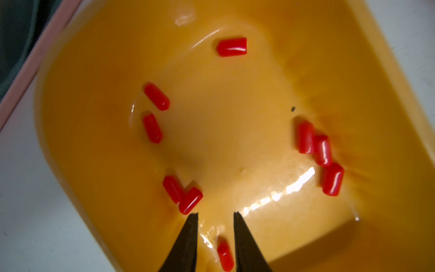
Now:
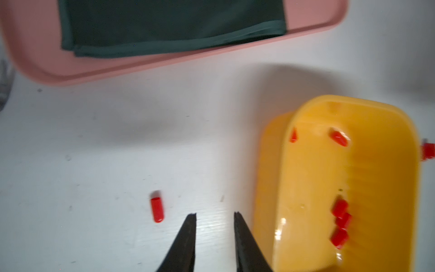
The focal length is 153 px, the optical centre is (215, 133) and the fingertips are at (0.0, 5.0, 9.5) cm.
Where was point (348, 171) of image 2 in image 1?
[287, 75]
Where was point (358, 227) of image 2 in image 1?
[345, 149]
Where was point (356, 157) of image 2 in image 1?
[280, 48]
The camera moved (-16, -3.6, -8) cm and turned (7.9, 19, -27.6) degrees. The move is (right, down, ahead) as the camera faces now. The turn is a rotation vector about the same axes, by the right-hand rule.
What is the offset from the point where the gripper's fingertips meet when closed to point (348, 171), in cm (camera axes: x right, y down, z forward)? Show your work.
Same point in image 1: (287, 75)
Lens distortion: small
Corrected for the turn = (287, 75) rotated by (-7.9, -19, 27.6) degrees = (243, 125)
Disparity in x = 243 − 348 = -105 px
Pixels from centre = 243 − 215 = 28 px
Depth = (focal length × move right − pixels from centre × move ahead) ÷ disparity = (153 × (-16) − 28 × (-8)) ÷ (-105) = (-2448 − (-224)) ÷ (-105) = -2224 ÷ (-105) = 21.2 cm
Right of the camera ≈ 18.5 cm
Down from the camera ≈ 5.0 cm
From the fingertips = (right, down, depth) − fingertips = (18.5, 5.0, 21.2) − (0.0, 5.0, 9.5) = (18.5, 0.0, 11.7) cm
If I closed now, would that point be between the fingertips? no
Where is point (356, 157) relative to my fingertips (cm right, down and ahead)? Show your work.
Same point in image 1: (280, 48)
Lens distortion: small
Corrected for the turn = (280, 48) rotated by (-7.9, -19, 27.6) degrees = (248, 102)
Disparity in x = 248 − 356 = -108 px
Pixels from centre = 248 − 215 = 33 px
Depth = (focal length × move right − pixels from centre × move ahead) ÷ disparity = (153 × (-16) − 33 × (-8)) ÷ (-108) = (-2448 − (-264)) ÷ (-108) = -2184 ÷ (-108) = 20.2 cm
Right of the camera = (x − centre x) × depth ÷ focal length = (356 − 215) × 20.2 ÷ 153 = 18.6 cm
Down from the camera = (y − centre y) × depth ÷ focal length = (157 − 133) × 20.2 ÷ 153 = 3.2 cm
From the fingertips = (right, down, depth) − fingertips = (18.6, 3.2, 20.2) − (0.0, 5.0, 9.5) = (18.6, -1.8, 10.7) cm
If I closed now, would that point be between the fingertips? no
